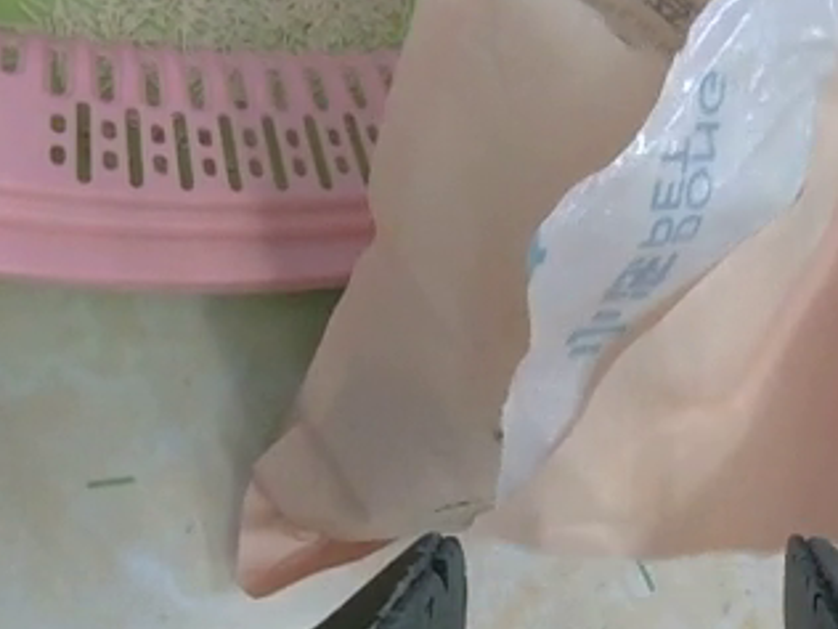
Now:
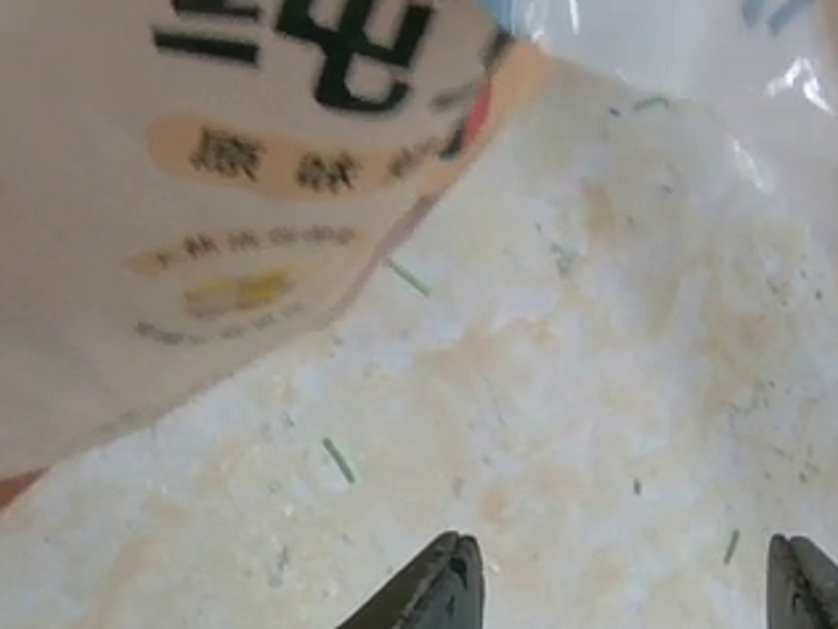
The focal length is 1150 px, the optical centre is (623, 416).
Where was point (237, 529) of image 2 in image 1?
[575, 610]
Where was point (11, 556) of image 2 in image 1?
hidden
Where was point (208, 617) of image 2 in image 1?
out of view
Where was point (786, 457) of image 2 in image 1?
out of view
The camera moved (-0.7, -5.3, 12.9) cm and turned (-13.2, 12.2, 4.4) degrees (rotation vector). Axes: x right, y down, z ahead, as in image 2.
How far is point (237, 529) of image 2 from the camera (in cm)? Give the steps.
Same point in image 1: (575, 610)
Lens distortion: small
Corrected for the turn = (575, 610) rotated by (13.2, -12.2, -4.4) degrees = (330, 357)
Disparity in y = 357 - 529 = -172 px
Pixels from centre = 357 - 416 = -59 px
Depth = (focal length · move down - pixels from centre · move ahead) / disparity = (1150 · (-5.3) - (-59) · 12.9) / (-172) = (-6095 - (-761.1)) / (-172) = -5333.9 / (-172) = 31.0 cm
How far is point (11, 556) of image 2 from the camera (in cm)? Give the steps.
Same point in image 1: hidden, so can't triangulate
Depth ≈ 27.4 cm
